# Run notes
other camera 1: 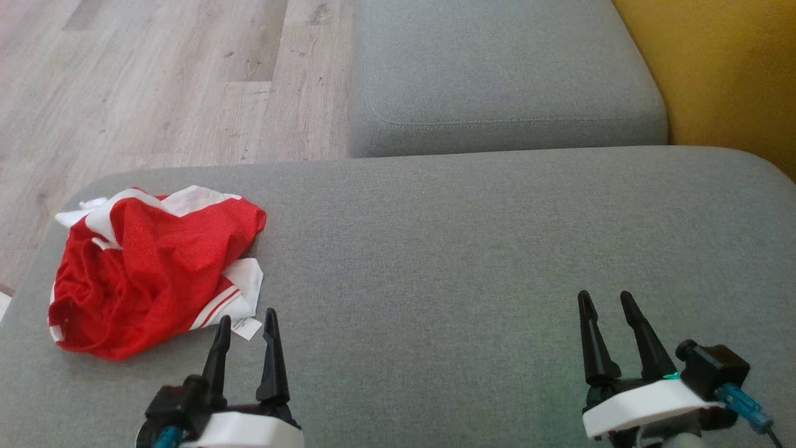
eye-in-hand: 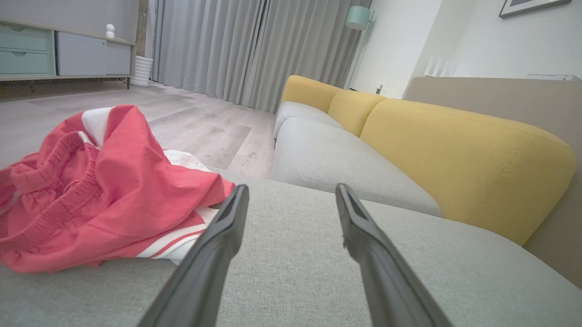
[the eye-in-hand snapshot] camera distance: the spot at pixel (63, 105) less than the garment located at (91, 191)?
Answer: no
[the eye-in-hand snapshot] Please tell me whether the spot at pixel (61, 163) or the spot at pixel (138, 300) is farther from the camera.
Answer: the spot at pixel (61, 163)
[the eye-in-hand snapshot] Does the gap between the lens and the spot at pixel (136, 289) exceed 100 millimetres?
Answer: yes
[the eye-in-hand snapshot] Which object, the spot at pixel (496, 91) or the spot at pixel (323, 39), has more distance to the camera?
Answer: the spot at pixel (323, 39)
